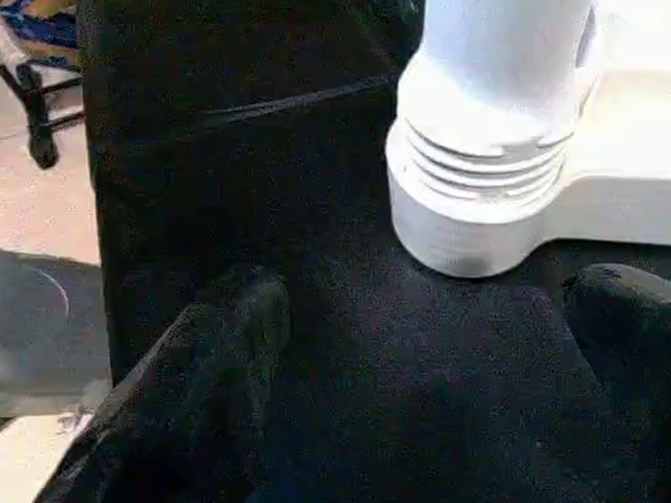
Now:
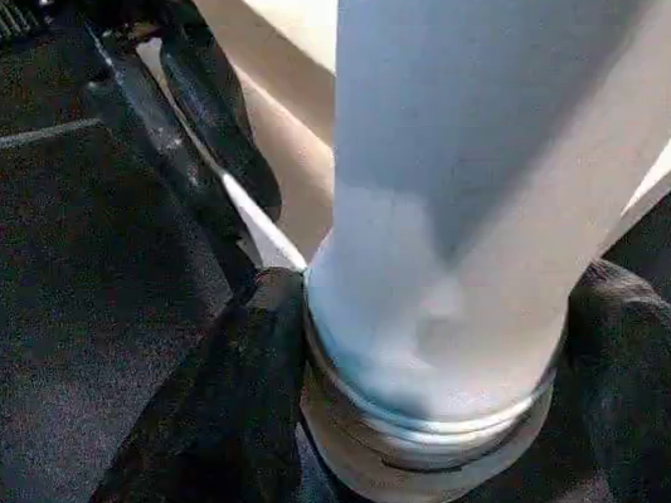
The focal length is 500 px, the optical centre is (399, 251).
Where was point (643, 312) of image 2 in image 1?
on the gripper
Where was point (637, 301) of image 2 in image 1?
on the gripper
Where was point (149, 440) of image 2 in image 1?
on the gripper
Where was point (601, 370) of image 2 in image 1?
on the gripper
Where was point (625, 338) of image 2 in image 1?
on the gripper
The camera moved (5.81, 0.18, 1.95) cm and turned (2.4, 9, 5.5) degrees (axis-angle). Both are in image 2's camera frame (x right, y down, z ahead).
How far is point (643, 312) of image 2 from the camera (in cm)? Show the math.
Same point in image 1: it moves with the camera, so can't triangulate
Depth by eye ≈ 7.6 cm
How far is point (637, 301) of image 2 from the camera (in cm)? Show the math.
Same point in image 1: it moves with the camera, so can't triangulate
Depth by eye ≈ 7.9 cm
